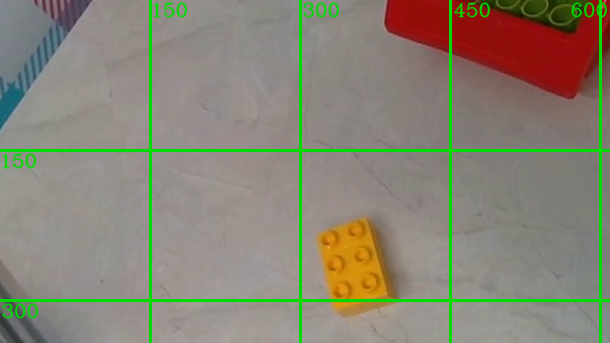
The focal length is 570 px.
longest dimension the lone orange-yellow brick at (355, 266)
The longest visible dimension of the lone orange-yellow brick at (355, 266) is 0.050 meters.
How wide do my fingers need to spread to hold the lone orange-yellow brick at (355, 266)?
Side to side, the width of the lone orange-yellow brick at (355, 266) is about 0.033 meters.
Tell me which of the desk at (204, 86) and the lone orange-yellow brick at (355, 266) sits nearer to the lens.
Of the two, the desk at (204, 86) and the lone orange-yellow brick at (355, 266), the one nearest the camera is the lone orange-yellow brick.
